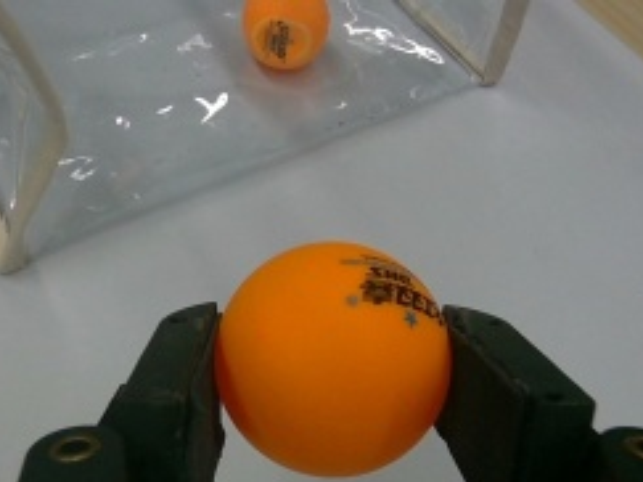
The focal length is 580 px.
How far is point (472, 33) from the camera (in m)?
0.298
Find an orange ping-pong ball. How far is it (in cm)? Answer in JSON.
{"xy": [332, 353], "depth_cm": 7.9}
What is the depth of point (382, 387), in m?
0.080
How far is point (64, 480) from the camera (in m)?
0.062
